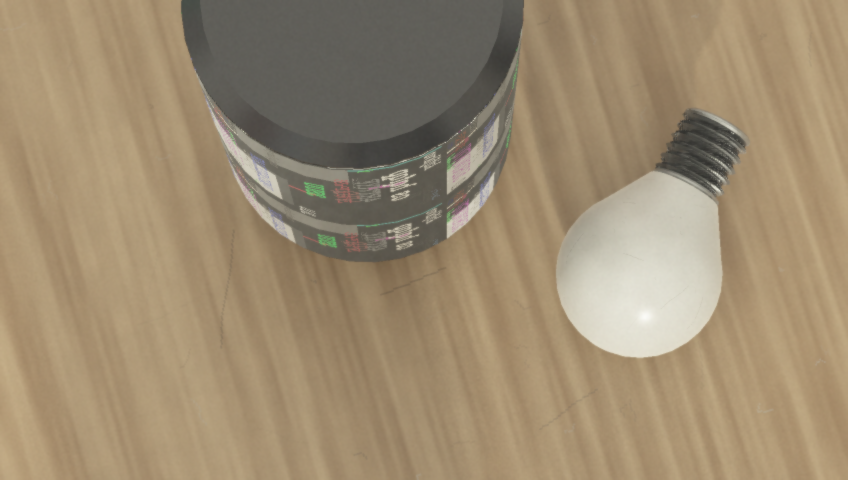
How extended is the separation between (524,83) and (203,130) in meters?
0.075

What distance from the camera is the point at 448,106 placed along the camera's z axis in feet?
1.853

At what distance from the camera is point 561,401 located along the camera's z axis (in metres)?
0.678

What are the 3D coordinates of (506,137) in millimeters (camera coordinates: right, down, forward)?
(18, -22, 649)

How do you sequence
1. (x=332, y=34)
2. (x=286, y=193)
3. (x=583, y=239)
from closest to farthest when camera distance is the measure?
(x=332, y=34) → (x=286, y=193) → (x=583, y=239)

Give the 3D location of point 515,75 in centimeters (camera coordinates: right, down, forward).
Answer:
(1.8, -3.3, 60.2)

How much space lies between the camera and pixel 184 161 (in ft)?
2.256

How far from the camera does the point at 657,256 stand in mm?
646

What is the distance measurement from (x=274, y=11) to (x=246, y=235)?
0.125 m

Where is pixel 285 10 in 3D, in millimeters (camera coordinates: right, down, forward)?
(-26, -44, 568)

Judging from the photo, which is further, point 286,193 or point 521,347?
point 521,347

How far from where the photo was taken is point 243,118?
1.861 ft

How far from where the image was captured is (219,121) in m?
0.593

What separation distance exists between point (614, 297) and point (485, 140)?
61mm

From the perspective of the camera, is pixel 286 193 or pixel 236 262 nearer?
pixel 286 193

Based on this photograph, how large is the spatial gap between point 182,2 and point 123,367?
133 mm

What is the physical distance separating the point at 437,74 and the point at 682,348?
139 mm

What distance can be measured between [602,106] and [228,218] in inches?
3.55

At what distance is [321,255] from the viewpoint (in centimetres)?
68.4

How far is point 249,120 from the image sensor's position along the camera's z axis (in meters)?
0.567

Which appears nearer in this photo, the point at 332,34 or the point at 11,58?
the point at 332,34

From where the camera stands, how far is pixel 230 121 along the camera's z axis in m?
0.571

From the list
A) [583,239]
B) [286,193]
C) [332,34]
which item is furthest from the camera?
[583,239]
